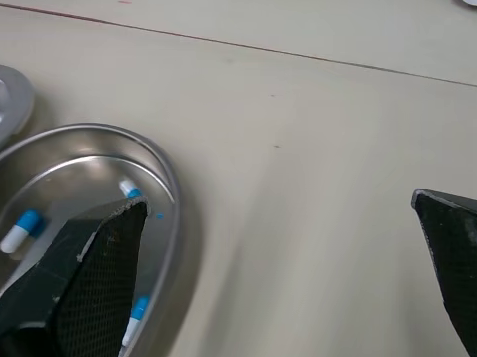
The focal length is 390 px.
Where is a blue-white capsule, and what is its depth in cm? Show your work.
Pixel: (29, 220)
Edges: (2, 251), (37, 212)
Apparent span = √((37 - 2)² + (251 - 212)²) = 52 px
Physical span ≈ 2.3 cm
Depth = focal length × physical span / apparent span = 390 × 2.3 / 52 = 17.2 cm
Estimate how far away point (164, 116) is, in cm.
22.7
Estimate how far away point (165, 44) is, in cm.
27.5
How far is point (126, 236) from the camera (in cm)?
8.6
